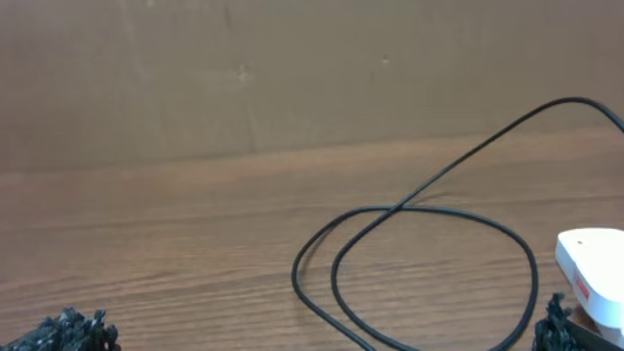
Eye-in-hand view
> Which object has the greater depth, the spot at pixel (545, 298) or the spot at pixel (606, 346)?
the spot at pixel (545, 298)
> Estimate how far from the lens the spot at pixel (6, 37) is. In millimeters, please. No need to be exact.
~615 mm
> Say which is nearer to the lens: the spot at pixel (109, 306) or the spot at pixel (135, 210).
the spot at pixel (109, 306)
